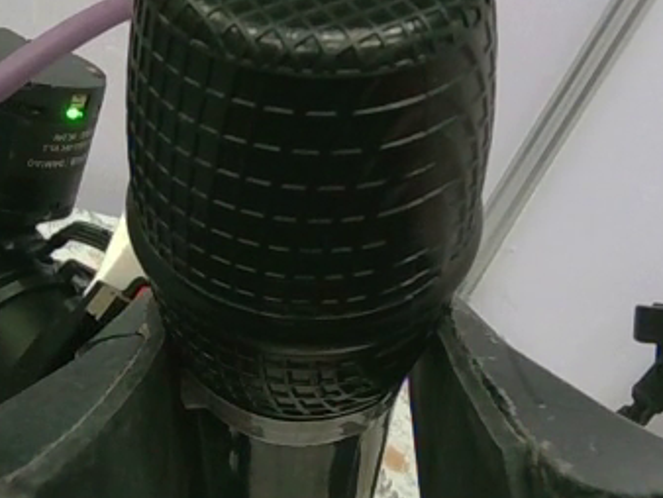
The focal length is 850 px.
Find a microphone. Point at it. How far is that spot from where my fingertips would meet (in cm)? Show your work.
Where the fingertips would meet: at (303, 296), depth ≈ 14.9 cm
Microphone: at (314, 6), depth ≈ 9.0 cm
Forward = object depth - fingertip depth = 9.0 - 14.9 = -5.9 cm
Right of the fingertips ≈ 0.1 cm
Down from the fingertips ≈ -3.8 cm
Straight-line distance = √(forward² + right² + down²) = √((-5.9)² + 0.1² + (-3.8)²) = 7.0 cm
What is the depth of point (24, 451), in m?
0.074
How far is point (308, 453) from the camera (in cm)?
12.4
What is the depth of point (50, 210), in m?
0.299
